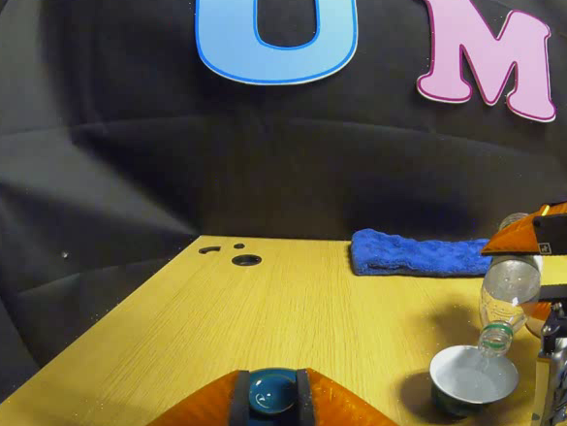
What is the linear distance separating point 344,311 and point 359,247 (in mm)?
203

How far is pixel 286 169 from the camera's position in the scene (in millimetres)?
591

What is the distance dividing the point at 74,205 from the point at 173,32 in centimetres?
45.4

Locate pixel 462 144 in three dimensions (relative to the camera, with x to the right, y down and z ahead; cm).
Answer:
(35.5, -16.0, 52.9)

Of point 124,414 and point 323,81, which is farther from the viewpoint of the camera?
point 323,81

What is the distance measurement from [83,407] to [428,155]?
2.186 ft

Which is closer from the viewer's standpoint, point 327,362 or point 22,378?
point 327,362

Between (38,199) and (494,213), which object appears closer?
(38,199)

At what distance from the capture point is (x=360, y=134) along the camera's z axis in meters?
0.546

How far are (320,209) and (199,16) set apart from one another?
49.7cm

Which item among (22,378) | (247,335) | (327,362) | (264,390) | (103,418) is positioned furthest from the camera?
(22,378)

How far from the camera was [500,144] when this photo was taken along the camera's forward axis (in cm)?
51.6

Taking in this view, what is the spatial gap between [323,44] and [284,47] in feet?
0.225

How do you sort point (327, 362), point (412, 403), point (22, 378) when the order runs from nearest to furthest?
point (412, 403)
point (327, 362)
point (22, 378)

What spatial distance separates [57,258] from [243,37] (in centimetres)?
64.2

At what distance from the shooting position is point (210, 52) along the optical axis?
1.581 feet

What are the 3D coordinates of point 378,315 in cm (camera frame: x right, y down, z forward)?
(12.3, 14.5, 36.1)

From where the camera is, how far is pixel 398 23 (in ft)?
1.461

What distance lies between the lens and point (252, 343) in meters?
0.304

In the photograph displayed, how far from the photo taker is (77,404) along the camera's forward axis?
0.174 metres

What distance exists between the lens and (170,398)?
20.7 centimetres

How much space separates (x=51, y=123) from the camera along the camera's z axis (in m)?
0.506

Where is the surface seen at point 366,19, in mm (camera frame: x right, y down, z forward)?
(157, -402, 450)
